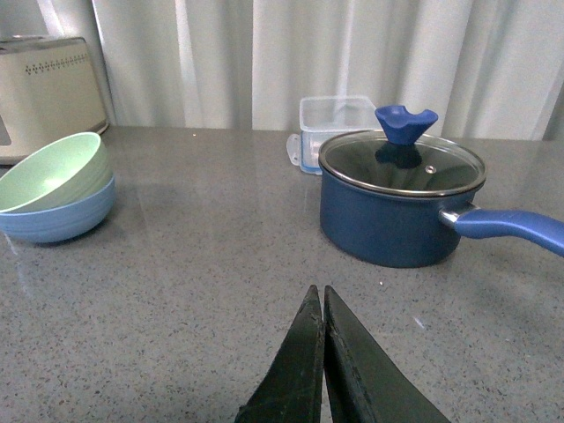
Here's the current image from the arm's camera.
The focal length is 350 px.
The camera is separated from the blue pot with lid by twenty-nine centimetres.
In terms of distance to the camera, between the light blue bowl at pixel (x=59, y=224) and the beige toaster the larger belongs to the beige toaster.
